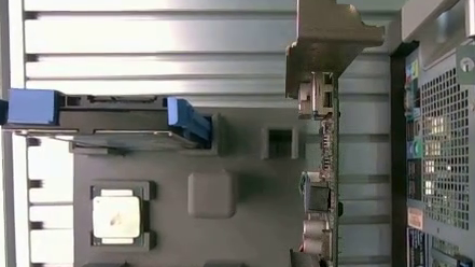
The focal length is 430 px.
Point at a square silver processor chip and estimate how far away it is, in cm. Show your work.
Pixel: (115, 208)
Endpoints: (117, 190), (117, 243)
Apparent size = 243 - 190 = 53 px
Physical size: about 4.9 cm
Depth = focal length * physical size / apparent size = 430 * 4.9 / 53 = 39.8 cm
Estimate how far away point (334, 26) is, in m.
0.119
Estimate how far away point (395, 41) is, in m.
0.379
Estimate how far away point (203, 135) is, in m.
0.336
